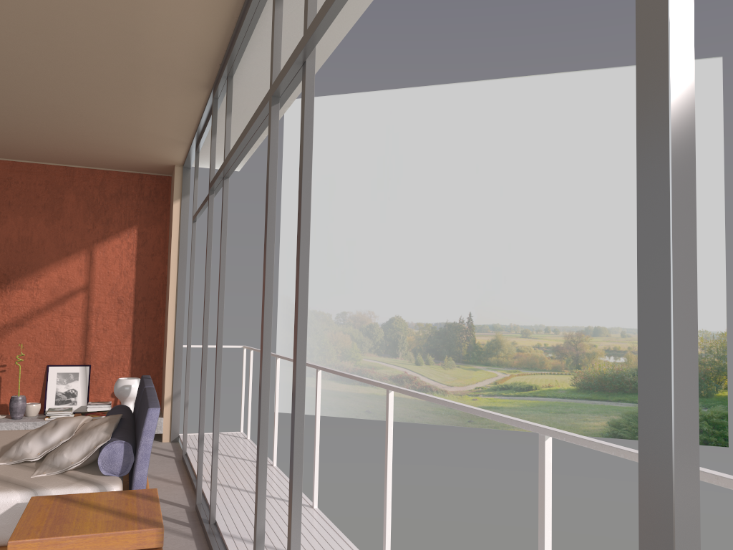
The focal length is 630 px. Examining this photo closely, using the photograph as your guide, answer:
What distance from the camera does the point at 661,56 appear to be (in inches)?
27.4

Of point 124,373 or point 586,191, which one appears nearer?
point 124,373

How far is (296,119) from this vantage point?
2592cm

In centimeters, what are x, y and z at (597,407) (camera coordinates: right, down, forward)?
(779, 448, 2141)

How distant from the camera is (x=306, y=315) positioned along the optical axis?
229cm

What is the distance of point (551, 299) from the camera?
22.2m

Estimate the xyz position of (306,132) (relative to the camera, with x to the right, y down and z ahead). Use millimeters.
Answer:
(-222, -522, 2330)

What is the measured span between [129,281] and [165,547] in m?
4.37

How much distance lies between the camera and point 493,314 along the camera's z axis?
2277 cm

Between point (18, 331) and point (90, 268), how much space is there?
103 centimetres

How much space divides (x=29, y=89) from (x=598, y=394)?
20273 millimetres

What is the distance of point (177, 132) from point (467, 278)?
18048 millimetres

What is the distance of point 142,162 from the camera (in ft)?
23.8

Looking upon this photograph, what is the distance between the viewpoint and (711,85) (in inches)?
827

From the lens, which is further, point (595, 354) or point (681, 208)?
point (595, 354)

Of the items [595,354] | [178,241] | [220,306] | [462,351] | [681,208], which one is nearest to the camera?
[681,208]

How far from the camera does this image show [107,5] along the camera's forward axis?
3.58 metres

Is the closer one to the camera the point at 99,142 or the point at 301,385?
the point at 301,385

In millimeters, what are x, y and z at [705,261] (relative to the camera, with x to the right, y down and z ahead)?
(11045, -432, 20685)

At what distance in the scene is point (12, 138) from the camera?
639 centimetres

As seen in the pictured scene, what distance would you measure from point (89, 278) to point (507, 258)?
685 inches

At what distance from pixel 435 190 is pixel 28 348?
18.2 meters

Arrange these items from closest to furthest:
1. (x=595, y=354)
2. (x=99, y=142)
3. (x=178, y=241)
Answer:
(x=99, y=142), (x=178, y=241), (x=595, y=354)
